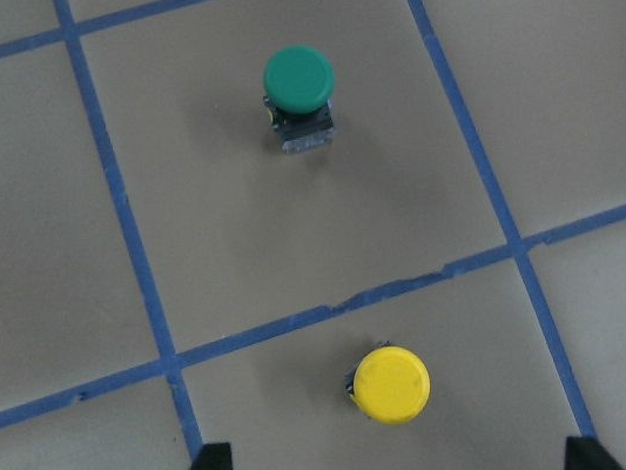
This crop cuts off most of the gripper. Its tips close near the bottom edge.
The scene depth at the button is 11in.
